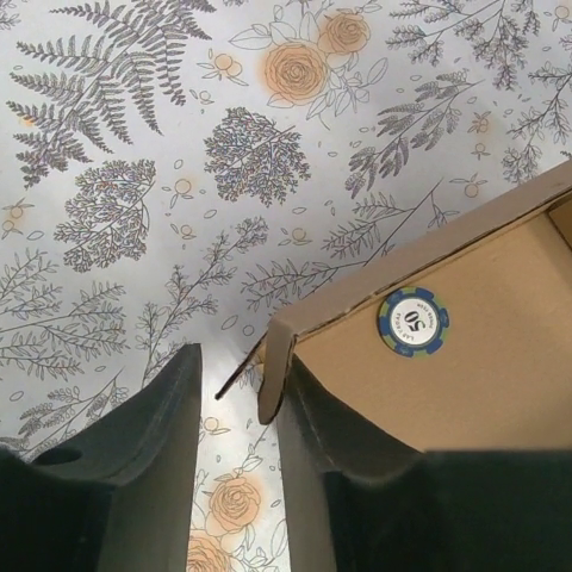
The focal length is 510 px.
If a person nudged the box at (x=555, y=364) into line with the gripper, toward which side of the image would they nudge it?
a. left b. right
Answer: a
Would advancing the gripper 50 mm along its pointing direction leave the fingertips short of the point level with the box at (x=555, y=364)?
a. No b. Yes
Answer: b
